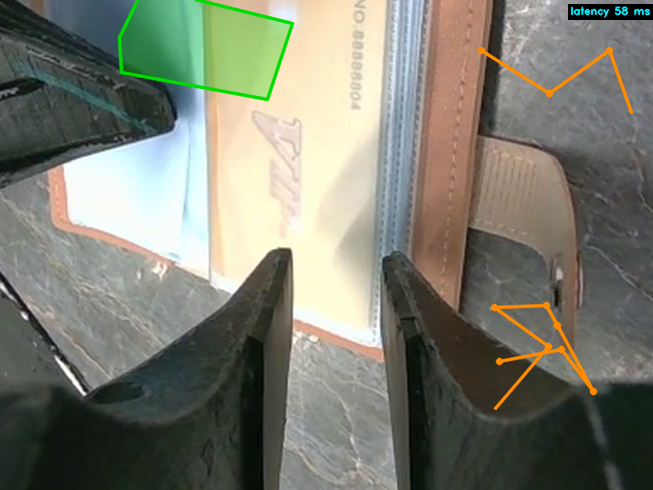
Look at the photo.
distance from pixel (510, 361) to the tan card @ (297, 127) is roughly 9.4 cm
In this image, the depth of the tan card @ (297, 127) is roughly 16.3 cm.
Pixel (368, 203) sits 15.8 cm from the camera.
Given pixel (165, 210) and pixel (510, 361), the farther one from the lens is pixel (165, 210).
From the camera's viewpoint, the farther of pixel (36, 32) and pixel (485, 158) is pixel (36, 32).
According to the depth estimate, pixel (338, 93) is 15.2 cm from the camera.
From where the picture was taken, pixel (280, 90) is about 16.3 cm away.
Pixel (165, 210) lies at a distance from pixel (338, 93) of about 8.5 cm.
